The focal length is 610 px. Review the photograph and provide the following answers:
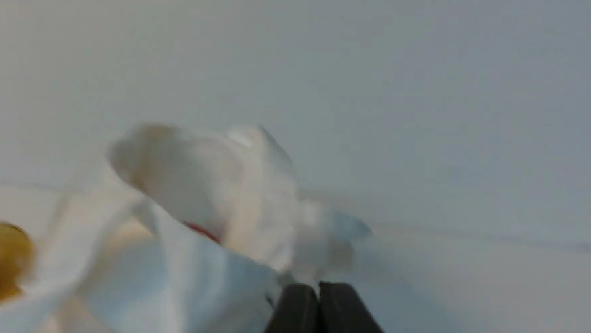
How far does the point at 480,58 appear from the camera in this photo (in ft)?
1.758

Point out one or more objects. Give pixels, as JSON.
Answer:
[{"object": "bag", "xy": [171, 274]}]

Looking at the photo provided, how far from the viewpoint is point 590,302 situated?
558mm

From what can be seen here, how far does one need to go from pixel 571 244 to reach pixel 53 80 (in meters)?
0.541

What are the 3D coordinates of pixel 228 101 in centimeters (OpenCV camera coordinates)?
(-6.6, -6.4, 59.5)

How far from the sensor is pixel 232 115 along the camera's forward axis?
0.601 meters

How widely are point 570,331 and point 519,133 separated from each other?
1.599 ft

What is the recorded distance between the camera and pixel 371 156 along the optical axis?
0.592 meters

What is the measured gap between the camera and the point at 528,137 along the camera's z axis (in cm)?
55.7

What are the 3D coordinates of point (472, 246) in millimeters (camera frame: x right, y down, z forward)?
(184, 83, 637)

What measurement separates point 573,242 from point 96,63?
49.9 centimetres

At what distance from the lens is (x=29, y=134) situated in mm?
652

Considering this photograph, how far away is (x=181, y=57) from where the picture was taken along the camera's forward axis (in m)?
0.586

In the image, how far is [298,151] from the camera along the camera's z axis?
23.75 inches

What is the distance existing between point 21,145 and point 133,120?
0.455 ft
